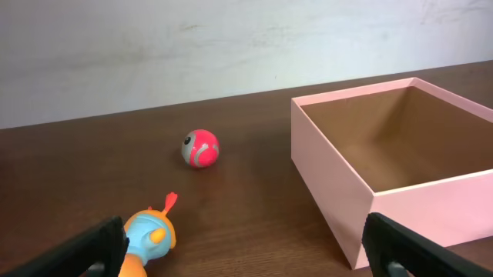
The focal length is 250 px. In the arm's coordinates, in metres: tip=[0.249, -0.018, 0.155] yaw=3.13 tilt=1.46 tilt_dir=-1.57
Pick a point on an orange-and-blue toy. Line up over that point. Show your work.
Orange-and-blue toy: pixel (147, 240)
Going straight down, the gripper lands: below the image
Offset right in the image ≈ -0.110 m
Offset up in the image ≈ 0.091 m
Image right, in the arm's axes = (cos(yaw), sin(yaw)) = (cos(3.13), sin(3.13)) = (-1.000, 0.012)
Image up, in the arm's axes = (-sin(yaw), cos(yaw)) = (-0.012, -1.000)
Move = offset right × image right + offset up × image up = -0.110 × (-1.000, 0.012) + 0.091 × (-0.012, -1.000) = (0.109, -0.092) m
Target = tip + move = (0.249, -0.018) + (0.109, -0.092) = (0.358, -0.110) m
Distance to move = √(0.109² + (-0.092)²) = 0.143 m
Lined up before the move (within 0.02 m)? 0.143 ≥ 0.02, so no
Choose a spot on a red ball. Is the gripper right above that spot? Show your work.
Red ball: pixel (199, 148)
Going straight down, the gripper lands: below the image
Offset right in the image ≈ -0.085 m
Offset up in the image ≈ 0.247 m
Image right, in the arm's axes = (cos(yaw), sin(yaw)) = (cos(3.13), sin(3.13)) = (-1.000, 0.012)
Image up, in the arm's axes = (-sin(yaw), cos(yaw)) = (-0.012, -1.000)
Move = offset right × image right + offset up × image up = -0.085 × (-1.000, 0.012) + 0.247 × (-0.012, -1.000) = (0.082, -0.248) m
Target = tip + move = (0.249, -0.018) + (0.082, -0.248) = (0.331, -0.266) m
Distance to move = √(0.082² + (-0.248)²) = 0.261 m
Lined up (within 0.02 m)? 0.261 ≥ 0.02, so no
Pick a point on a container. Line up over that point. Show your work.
Container: pixel (331, 193)
Going straight down, the gripper lands: below the image
Offset right in the image ≈ 0.078 m
Offset up in the image ≈ 0.131 m
Image right, in the arm's axes = (cos(yaw), sin(yaw)) = (cos(3.13), sin(3.13)) = (-1.000, 0.012)
Image up, in the arm's axes = (-sin(yaw), cos(yaw)) = (-0.012, -1.000)
Move = offset right × image right + offset up × image up = 0.078 × (-1.000, 0.012) + 0.131 × (-0.012, -1.000) = (-0.080, -0.130) m
Target = tip + move = (0.249, -0.018) + (-0.080, -0.130) = (0.169, -0.148) m
Distance to move = √((-0.080)² + (-0.130)²) = 0.153 m
Lined up before the move (within 0.02 m)? 0.153 ≥ 0.02, so no
